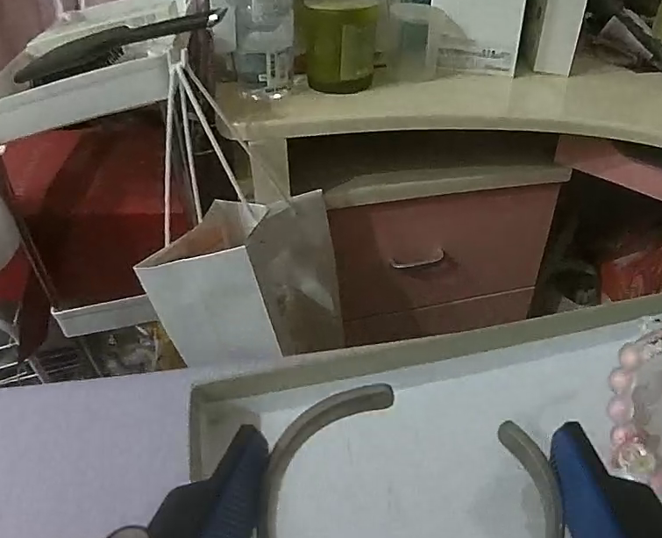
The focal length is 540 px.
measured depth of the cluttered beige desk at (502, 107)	53 centimeters
